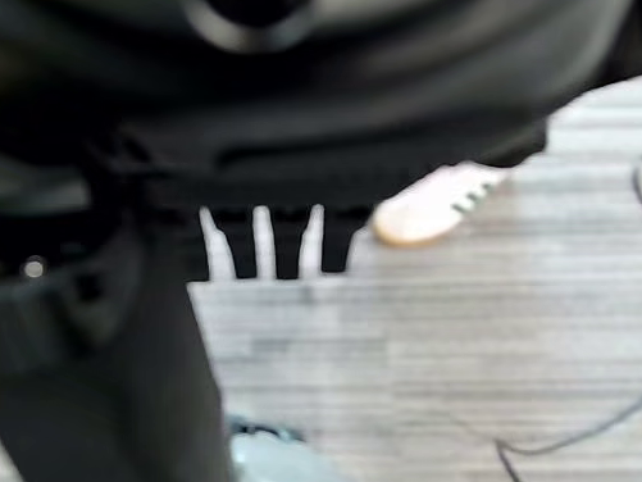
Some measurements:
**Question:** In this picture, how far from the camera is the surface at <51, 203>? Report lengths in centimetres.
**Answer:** about 5.6 centimetres

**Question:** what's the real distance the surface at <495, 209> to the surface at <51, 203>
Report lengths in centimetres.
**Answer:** about 69.8 centimetres

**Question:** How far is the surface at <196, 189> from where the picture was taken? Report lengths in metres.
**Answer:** about 0.062 metres

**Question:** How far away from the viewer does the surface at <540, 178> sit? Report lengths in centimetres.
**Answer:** about 69.9 centimetres

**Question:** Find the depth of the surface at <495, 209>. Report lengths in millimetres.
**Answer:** about 673 millimetres

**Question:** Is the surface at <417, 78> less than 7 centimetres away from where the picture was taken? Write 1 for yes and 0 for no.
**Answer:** 1

